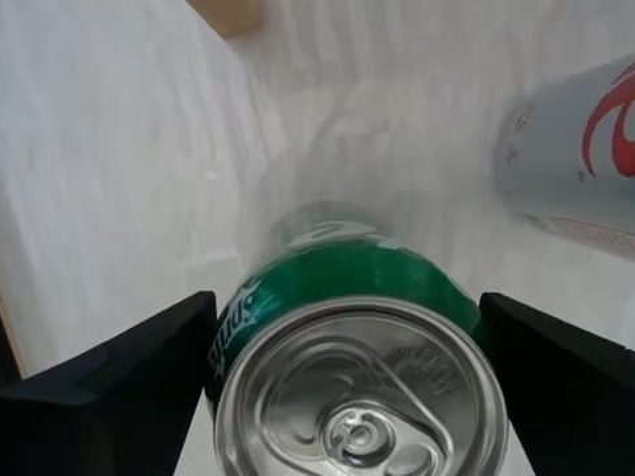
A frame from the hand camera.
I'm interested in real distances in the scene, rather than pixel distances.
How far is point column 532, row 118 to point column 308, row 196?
About 92 mm.
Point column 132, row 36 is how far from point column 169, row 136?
About 47 mm.
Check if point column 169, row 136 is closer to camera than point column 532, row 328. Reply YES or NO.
NO.
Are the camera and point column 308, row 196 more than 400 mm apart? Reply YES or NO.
NO.
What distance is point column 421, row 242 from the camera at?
About 190 mm.
